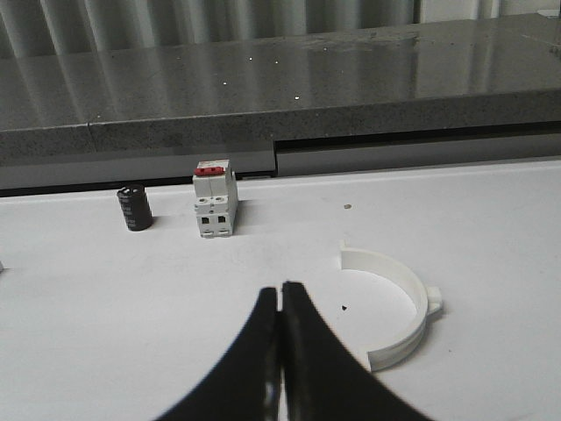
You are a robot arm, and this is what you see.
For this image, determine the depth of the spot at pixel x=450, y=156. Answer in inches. 22.4in
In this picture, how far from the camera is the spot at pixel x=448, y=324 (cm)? 33.7cm
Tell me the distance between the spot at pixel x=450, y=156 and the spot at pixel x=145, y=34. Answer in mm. 758mm
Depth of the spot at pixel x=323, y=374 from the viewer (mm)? 72mm
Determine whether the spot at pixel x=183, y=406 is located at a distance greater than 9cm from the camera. No
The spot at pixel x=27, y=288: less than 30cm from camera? No
